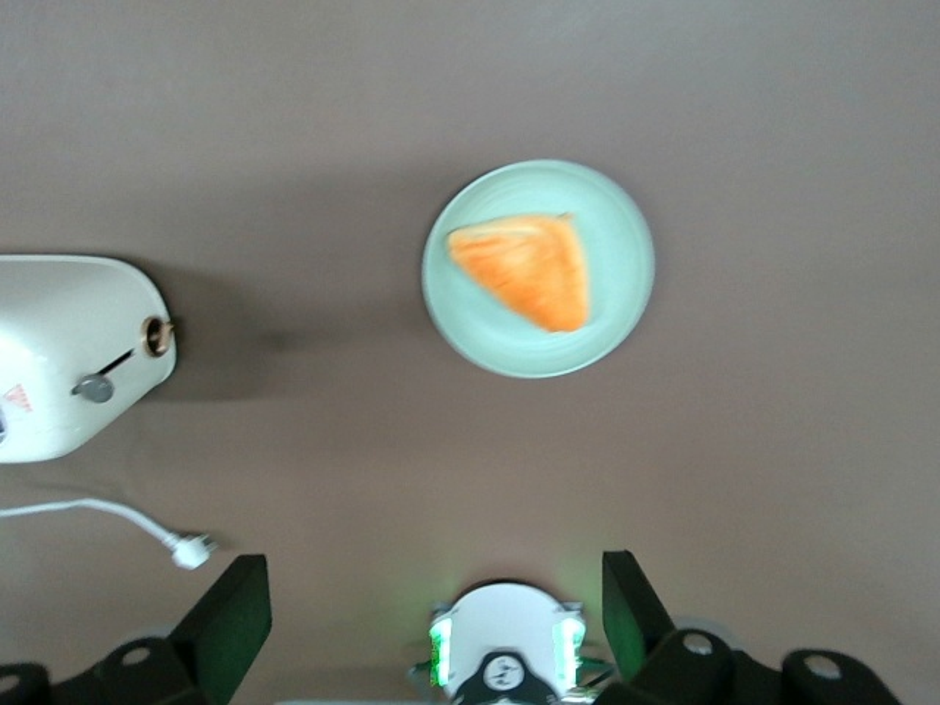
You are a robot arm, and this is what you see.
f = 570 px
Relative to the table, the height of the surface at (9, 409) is 0.16 meters.
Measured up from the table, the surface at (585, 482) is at 0.00 meters.
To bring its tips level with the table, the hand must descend 0.39 meters.
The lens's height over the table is 0.51 meters.
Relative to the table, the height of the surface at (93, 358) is 0.12 meters.
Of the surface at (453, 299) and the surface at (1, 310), the surface at (453, 299) is lower.
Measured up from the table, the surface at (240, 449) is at 0.00 meters.
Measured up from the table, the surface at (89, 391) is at 0.15 meters.
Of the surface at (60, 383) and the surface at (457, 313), the surface at (60, 383) is higher.
